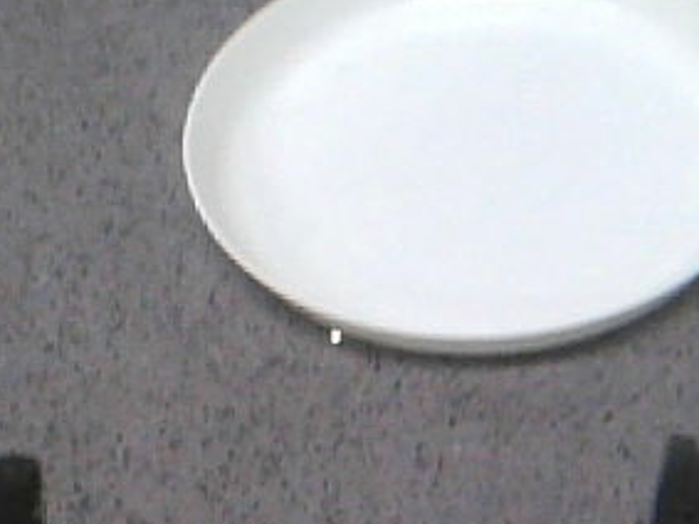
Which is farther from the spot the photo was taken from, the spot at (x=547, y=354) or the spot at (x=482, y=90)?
The spot at (x=482, y=90)

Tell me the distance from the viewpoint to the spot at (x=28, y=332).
36.3cm

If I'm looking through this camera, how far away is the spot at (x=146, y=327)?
35.9cm

